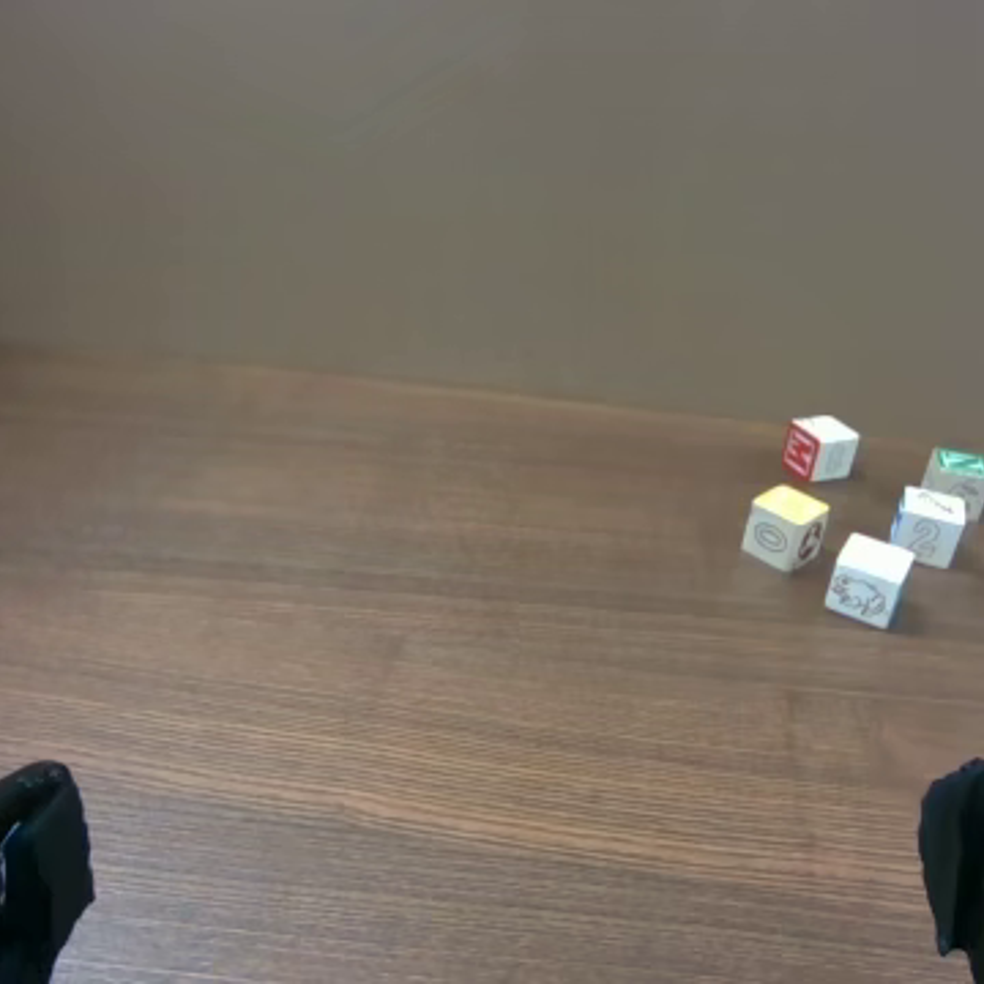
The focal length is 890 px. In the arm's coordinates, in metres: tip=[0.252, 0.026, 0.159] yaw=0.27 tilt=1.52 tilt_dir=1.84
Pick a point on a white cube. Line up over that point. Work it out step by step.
White cube: at (876, 564)
Going straight down, the gripper lands: below the image
Gap right in the image ≈ 0.177 m
Gap up in the image ≈ 0.278 m
Image right, in the arm's axes = (cos(yaw), sin(yaw)) = (cos(0.27), sin(0.27)) = (0.964, 0.267)
Image up, in the arm's axes = (-sin(yaw), cos(yaw)) = (-0.267, 0.964)
Move = gap right · image right + gap up · image up = 0.177 · (0.964, 0.267) + 0.278 · (-0.267, 0.964) = (0.096, 0.315) m
New position = tip + move = (0.252, 0.026) + (0.096, 0.315) = (0.348, 0.341) m
Distance to move = √(0.096² + 0.315²) = 0.329 m
Already lined up (within 0.02 m)? 0.329 ≥ 0.02, so no
